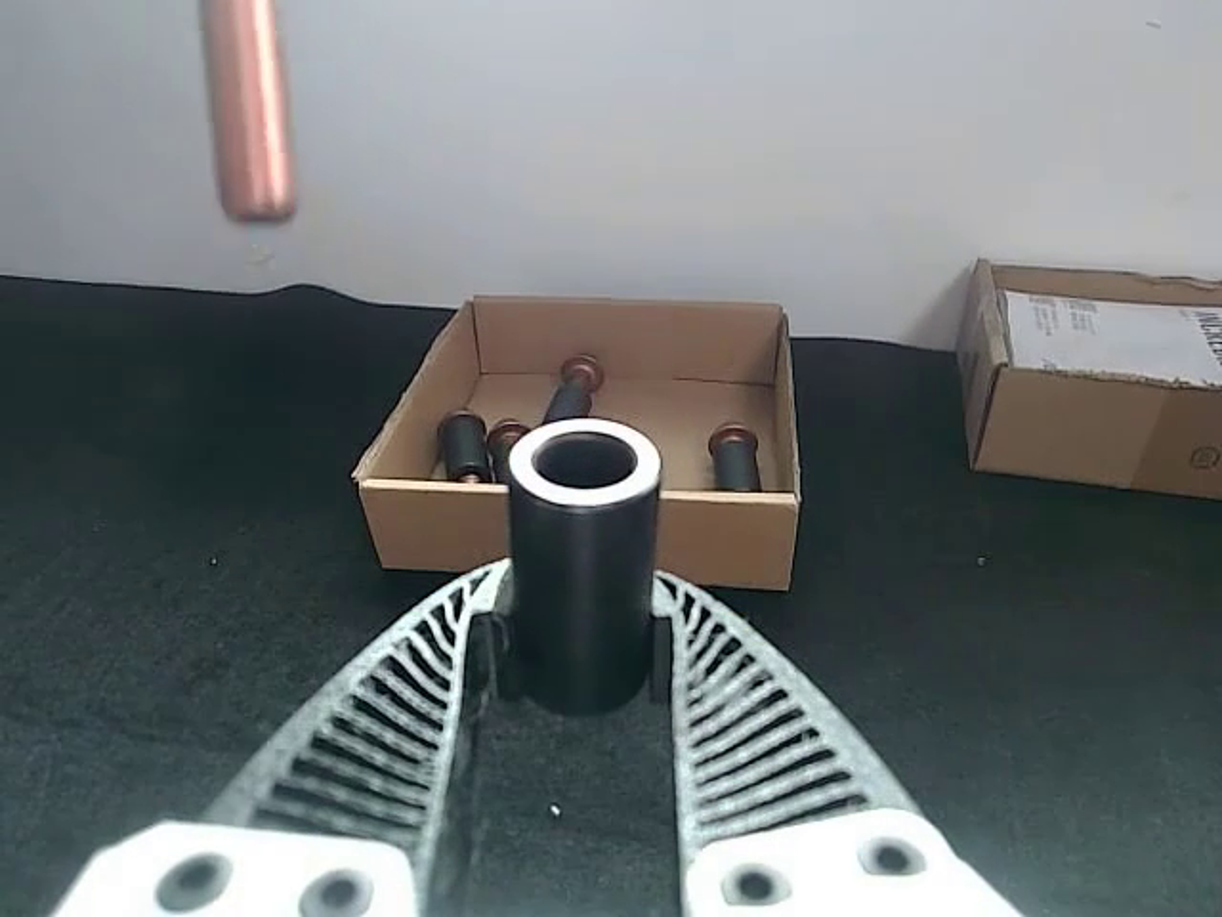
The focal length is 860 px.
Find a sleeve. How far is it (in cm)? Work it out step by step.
Position in the image: (583, 516)
Edge pixels: (510, 543), (655, 543)
Size in pixels = 655 - 510 = 145 px
Actual size ≈ 1.8 cm
Depth = focal length × actual size / size in pixels = 860 × 1.8 / 145 = 10.7 cm
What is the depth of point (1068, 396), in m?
0.340
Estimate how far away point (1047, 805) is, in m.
0.252
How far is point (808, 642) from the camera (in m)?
0.302
